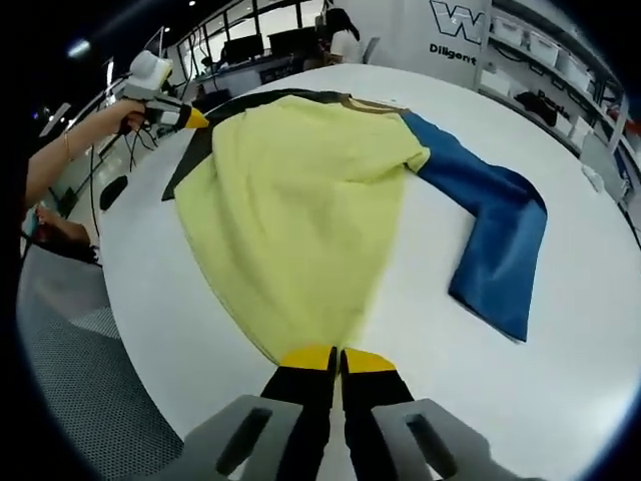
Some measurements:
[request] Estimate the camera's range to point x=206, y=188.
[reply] 0.186 m
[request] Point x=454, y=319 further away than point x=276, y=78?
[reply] No
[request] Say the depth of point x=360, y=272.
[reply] 0.143 m
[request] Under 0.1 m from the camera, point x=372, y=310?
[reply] No
